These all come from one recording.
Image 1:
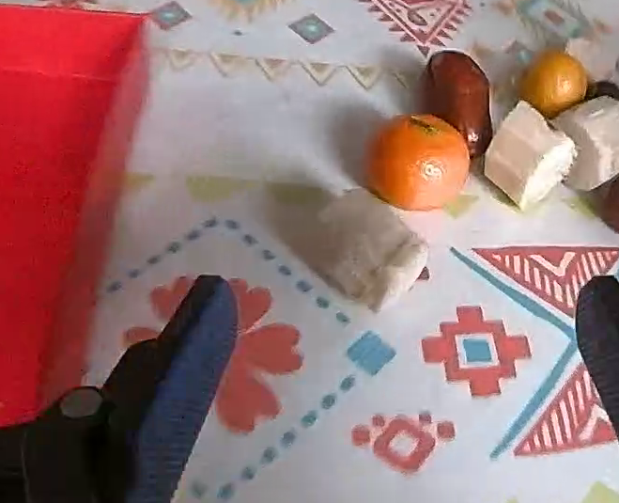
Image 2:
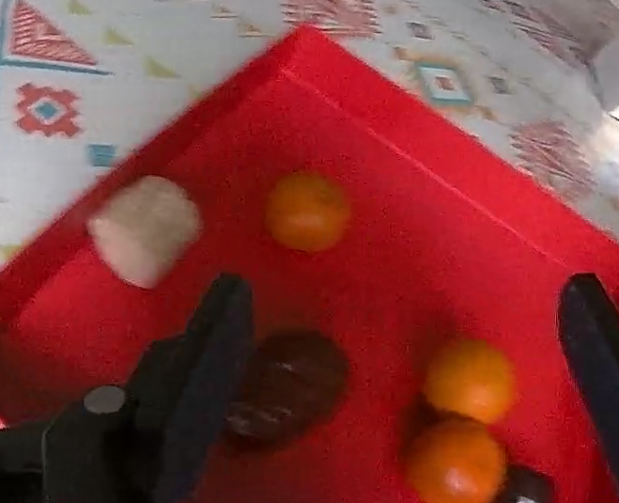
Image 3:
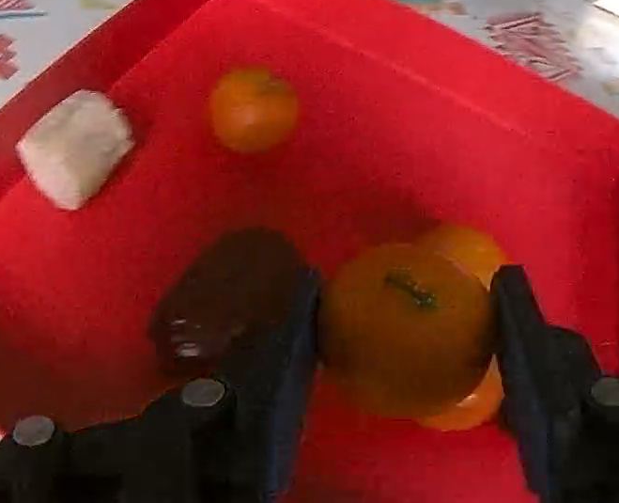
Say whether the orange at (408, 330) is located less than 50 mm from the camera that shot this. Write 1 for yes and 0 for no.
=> 0
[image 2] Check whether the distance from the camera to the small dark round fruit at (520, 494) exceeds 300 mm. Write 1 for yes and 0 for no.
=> 0
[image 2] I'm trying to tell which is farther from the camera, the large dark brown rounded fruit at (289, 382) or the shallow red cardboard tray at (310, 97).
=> The shallow red cardboard tray is further away.
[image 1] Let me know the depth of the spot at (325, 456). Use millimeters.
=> The spot at (325, 456) sits about 161 mm away.
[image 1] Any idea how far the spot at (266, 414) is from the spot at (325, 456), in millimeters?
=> Roughly 21 mm in a straight line.
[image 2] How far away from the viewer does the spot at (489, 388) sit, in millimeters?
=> It's roughly 202 mm from the lens.
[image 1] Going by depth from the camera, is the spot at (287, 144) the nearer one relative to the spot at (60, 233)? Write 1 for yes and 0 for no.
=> 0
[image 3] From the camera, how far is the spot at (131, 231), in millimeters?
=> I'd estimate 184 mm.
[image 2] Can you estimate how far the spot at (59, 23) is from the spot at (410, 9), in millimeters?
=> Around 260 mm, point to point.
